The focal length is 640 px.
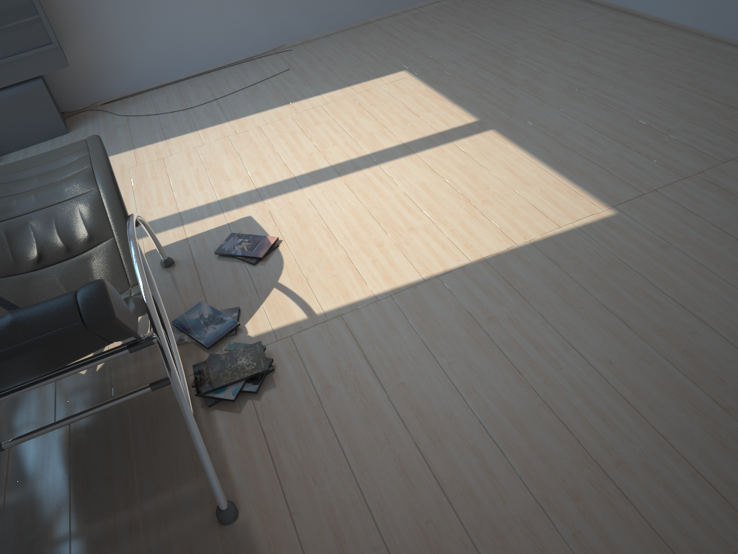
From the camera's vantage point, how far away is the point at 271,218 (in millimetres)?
3738

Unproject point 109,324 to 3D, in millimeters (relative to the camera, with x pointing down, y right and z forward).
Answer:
(128, -703, 1735)

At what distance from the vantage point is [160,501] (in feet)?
7.62

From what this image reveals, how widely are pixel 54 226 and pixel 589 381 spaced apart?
2.35m

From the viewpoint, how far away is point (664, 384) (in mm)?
2335

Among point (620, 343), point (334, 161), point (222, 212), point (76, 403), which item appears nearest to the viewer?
point (620, 343)

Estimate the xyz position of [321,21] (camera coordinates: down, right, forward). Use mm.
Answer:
(-2468, -463, 6173)

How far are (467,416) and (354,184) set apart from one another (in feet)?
6.26

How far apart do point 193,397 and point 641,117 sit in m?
3.07

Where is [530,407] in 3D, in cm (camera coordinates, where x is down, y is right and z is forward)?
(48, 60, 236)

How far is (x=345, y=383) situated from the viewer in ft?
8.58

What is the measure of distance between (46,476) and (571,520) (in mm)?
1966

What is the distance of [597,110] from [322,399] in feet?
8.90

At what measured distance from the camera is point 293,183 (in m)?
4.03

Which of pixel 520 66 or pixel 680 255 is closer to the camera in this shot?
pixel 680 255

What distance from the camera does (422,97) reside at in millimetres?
4709

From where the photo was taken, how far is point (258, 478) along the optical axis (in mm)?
2327

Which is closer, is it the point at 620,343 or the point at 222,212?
the point at 620,343

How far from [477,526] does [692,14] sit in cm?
432

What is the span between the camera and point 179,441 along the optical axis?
253cm

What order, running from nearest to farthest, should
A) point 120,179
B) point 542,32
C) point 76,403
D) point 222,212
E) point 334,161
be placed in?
point 76,403, point 222,212, point 334,161, point 120,179, point 542,32

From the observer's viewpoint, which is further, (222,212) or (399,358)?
(222,212)

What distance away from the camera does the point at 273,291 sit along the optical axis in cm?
319
